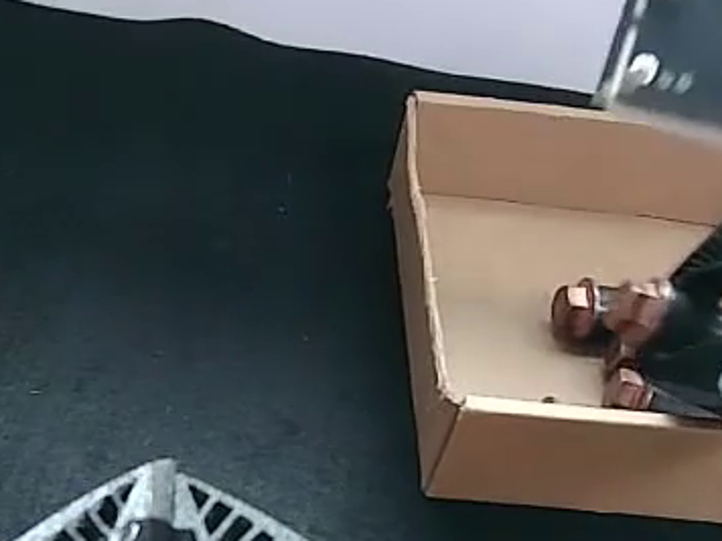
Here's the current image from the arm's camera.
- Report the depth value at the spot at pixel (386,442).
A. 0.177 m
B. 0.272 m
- B
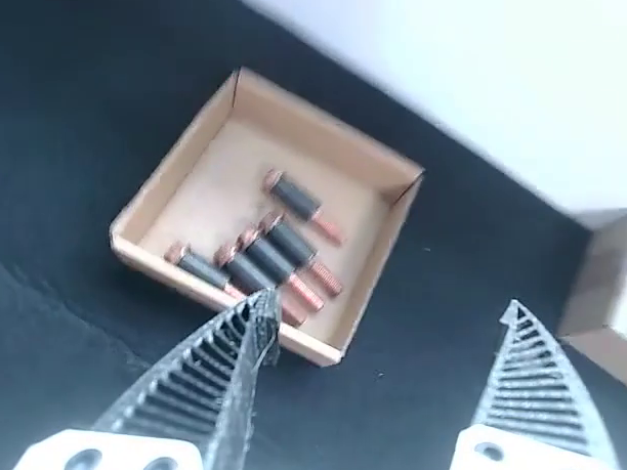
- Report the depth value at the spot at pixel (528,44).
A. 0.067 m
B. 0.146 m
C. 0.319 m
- C
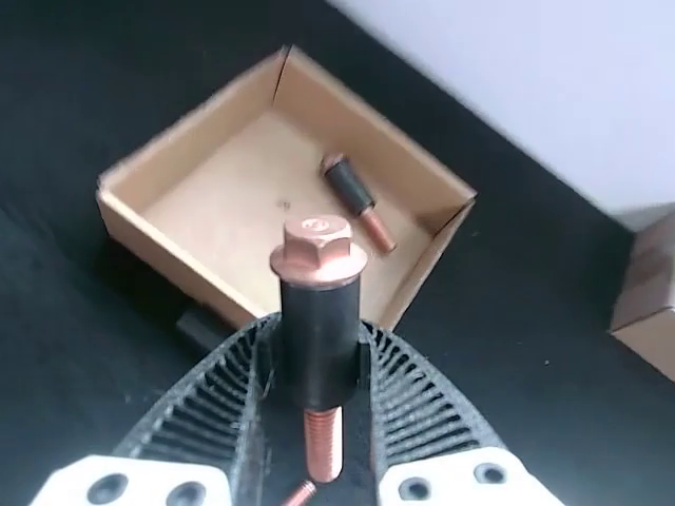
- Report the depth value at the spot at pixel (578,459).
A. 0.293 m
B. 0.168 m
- A
